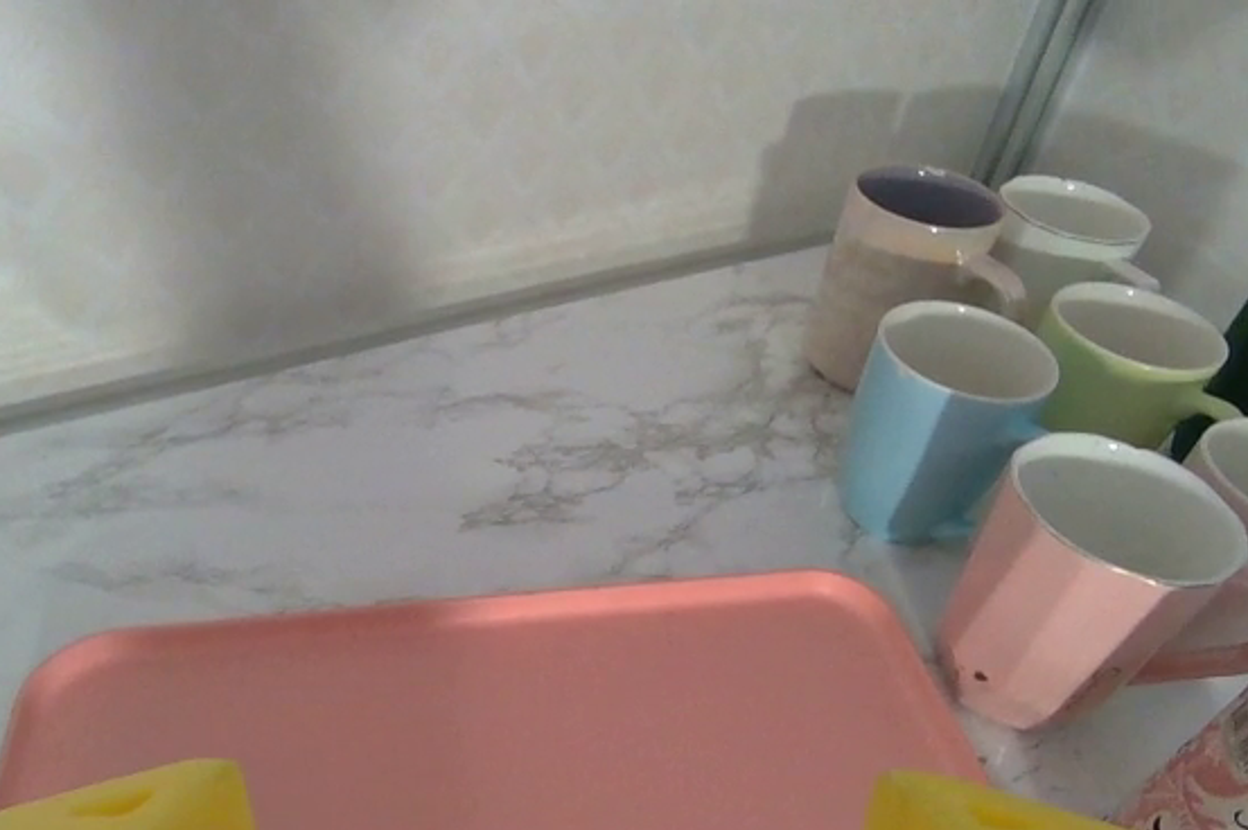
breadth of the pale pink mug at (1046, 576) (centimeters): 11.0
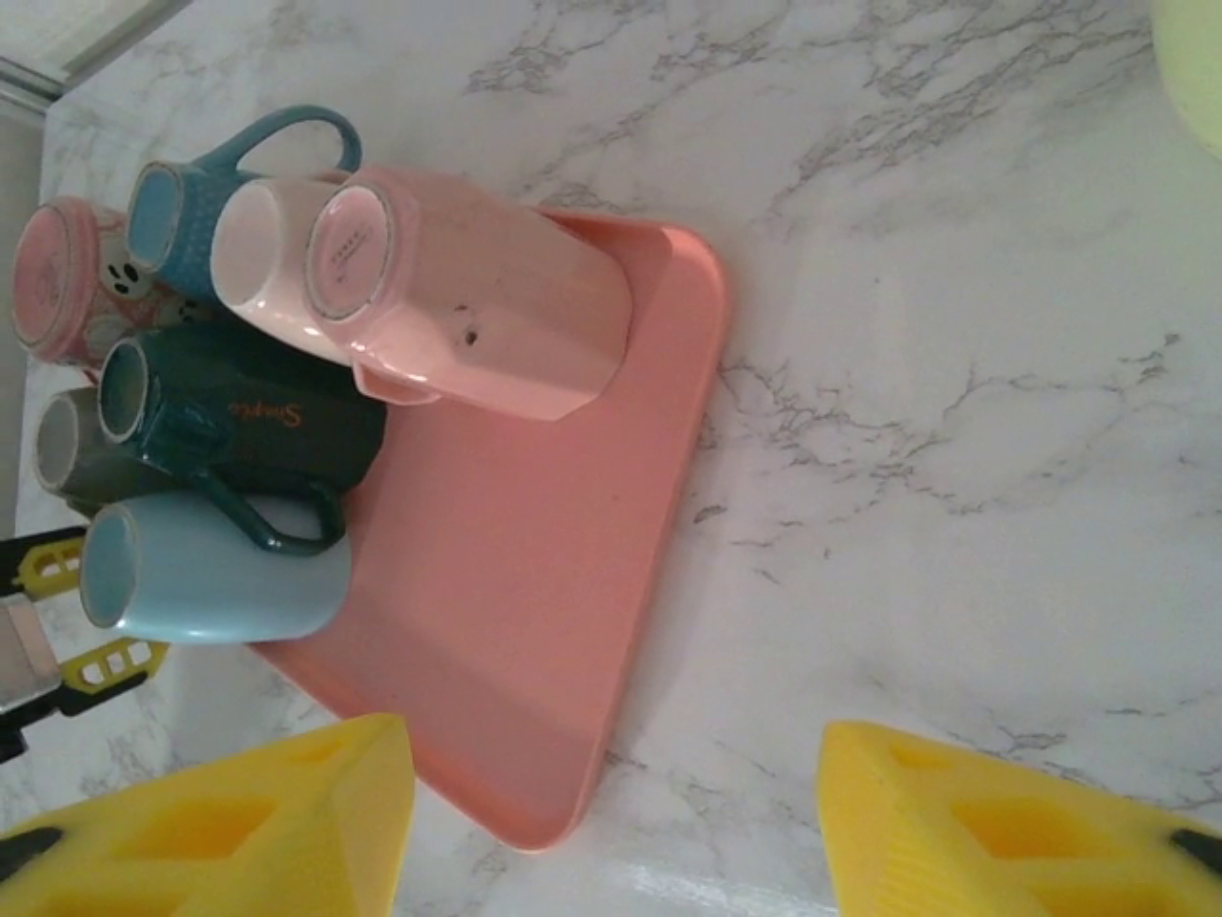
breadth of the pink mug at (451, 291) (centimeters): 7.4
